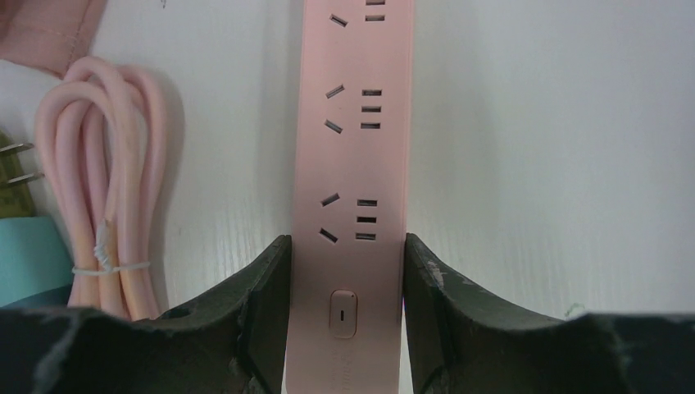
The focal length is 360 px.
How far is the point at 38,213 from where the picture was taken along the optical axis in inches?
6.10

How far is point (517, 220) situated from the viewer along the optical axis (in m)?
0.173

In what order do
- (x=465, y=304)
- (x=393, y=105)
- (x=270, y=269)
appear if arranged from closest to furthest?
(x=465, y=304)
(x=270, y=269)
(x=393, y=105)

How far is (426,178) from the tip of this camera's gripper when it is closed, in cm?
5.1

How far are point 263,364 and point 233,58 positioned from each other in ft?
0.442

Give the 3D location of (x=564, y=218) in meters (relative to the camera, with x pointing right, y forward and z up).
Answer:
(0.105, 0.175, -0.010)

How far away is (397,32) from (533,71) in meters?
0.085

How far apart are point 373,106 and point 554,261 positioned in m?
0.120

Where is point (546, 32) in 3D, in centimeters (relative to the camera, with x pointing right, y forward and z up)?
(9.7, 17.6, 8.3)

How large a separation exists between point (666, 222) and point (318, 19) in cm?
19.6

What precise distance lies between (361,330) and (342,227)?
39 mm

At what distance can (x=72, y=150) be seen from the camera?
0.484ft

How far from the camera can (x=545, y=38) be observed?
0.176m

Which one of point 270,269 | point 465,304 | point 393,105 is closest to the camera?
point 465,304

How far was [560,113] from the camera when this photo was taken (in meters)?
0.176

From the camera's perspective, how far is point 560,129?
6.91 inches

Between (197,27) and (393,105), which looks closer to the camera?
(393,105)

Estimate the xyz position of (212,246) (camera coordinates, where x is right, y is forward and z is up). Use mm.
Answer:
(-64, 162, -22)

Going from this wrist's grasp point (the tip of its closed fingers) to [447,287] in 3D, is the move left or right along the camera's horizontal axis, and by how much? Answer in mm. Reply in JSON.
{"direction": "right", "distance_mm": 26}

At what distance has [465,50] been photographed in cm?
17.3

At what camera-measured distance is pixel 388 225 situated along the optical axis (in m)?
0.130

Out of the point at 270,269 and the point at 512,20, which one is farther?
the point at 512,20

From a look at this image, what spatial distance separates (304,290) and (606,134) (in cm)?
16.6

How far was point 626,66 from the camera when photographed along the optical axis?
17.9 centimetres

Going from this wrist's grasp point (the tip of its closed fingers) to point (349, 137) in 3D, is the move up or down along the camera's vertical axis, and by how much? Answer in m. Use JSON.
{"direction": "up", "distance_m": 0.041}

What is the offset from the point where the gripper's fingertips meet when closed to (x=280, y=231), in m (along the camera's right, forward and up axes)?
(-0.032, 0.015, 0.003)
